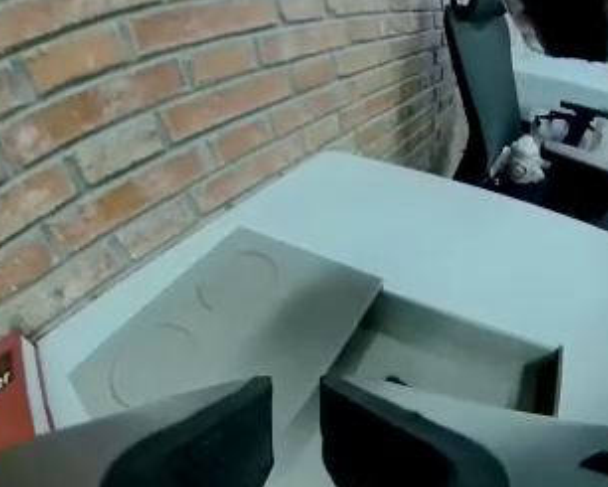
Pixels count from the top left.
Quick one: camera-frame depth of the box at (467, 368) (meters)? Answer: 0.226 m
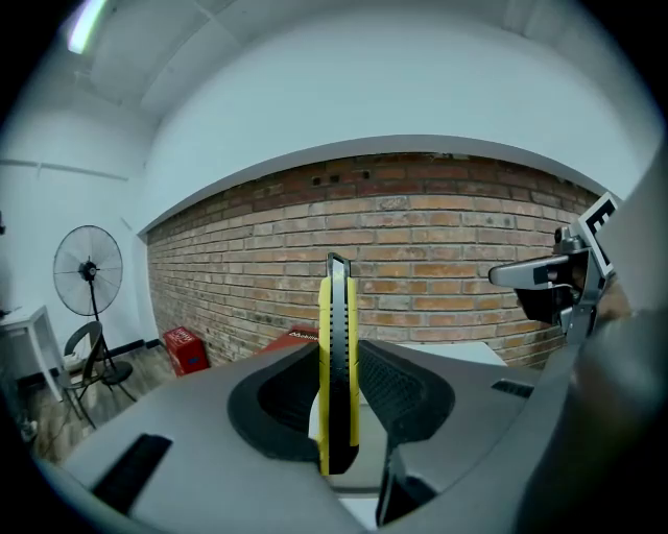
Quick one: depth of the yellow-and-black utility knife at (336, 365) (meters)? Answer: 0.096 m
